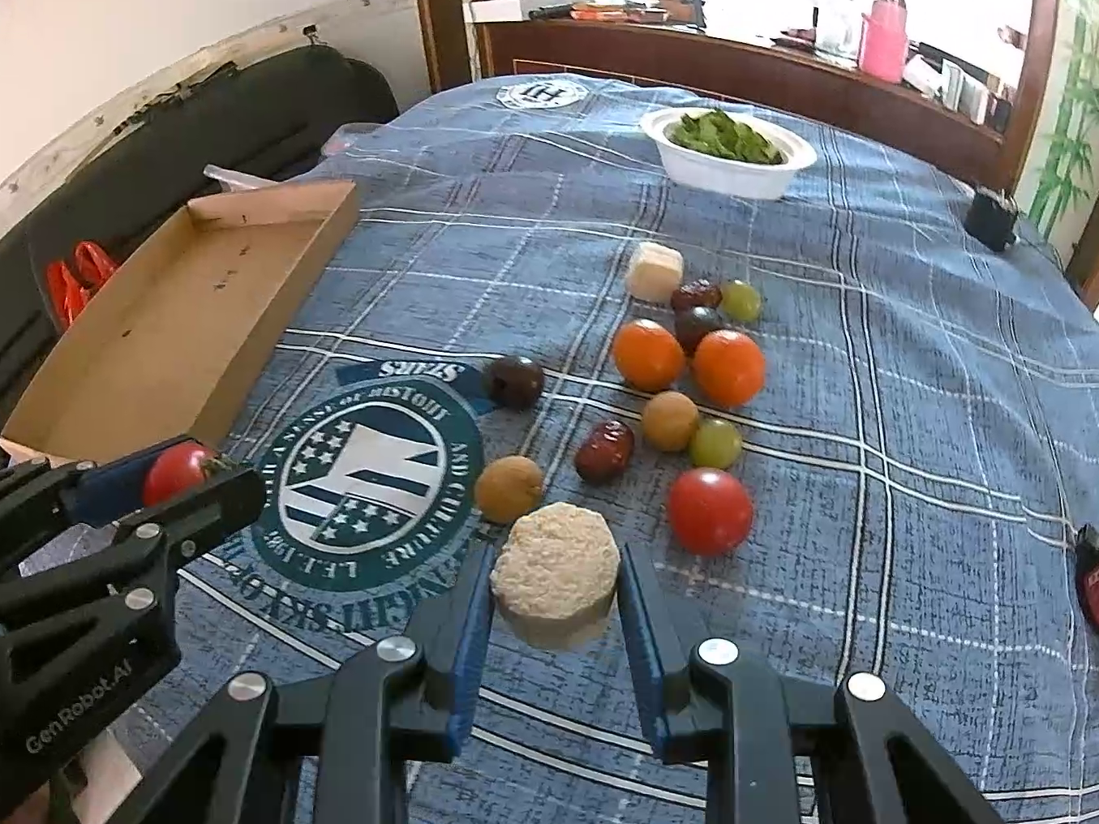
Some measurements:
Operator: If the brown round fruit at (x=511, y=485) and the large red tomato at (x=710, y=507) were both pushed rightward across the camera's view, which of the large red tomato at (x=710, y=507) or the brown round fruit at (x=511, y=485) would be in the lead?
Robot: the large red tomato
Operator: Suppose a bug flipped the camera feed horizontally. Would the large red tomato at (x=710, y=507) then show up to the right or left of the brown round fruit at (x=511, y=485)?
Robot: left
